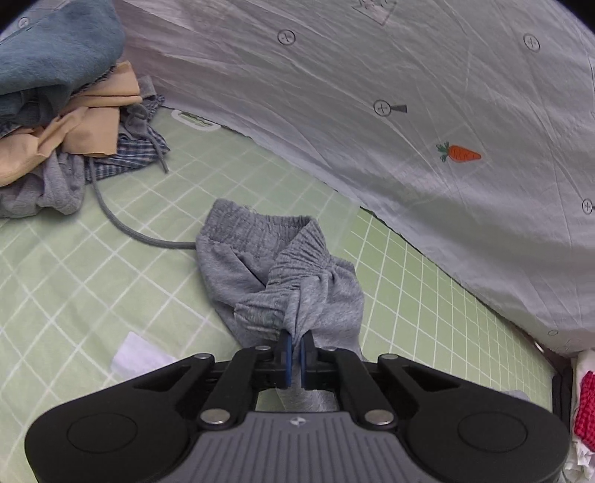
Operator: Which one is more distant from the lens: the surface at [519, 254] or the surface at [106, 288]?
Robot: I'd go with the surface at [519, 254].
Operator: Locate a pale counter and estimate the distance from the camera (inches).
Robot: I don't see a pale counter.
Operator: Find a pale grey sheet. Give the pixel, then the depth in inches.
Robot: [372, 93], 13.7 inches
